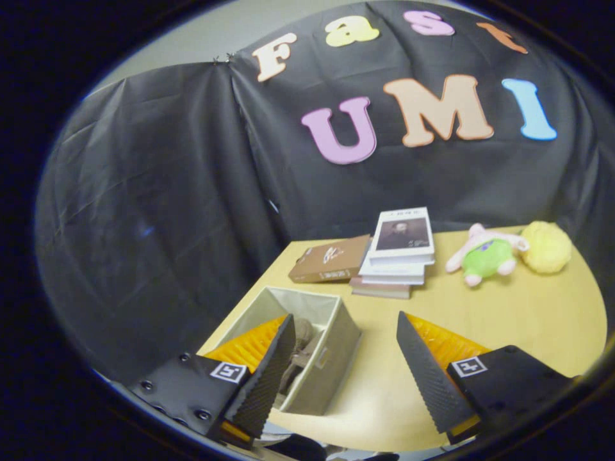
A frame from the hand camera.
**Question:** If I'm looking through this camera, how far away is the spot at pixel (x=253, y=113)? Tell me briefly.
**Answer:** 95.4 centimetres.

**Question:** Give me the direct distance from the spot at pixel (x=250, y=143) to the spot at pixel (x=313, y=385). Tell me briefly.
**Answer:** About 118.0 centimetres apart.

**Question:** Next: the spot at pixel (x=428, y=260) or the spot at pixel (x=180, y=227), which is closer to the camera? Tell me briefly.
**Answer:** The spot at pixel (x=428, y=260) is nearer.

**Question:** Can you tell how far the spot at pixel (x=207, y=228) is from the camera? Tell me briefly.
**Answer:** Around 86.8 centimetres.

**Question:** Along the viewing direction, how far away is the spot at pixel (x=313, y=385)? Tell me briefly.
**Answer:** It's 23.9 centimetres away.

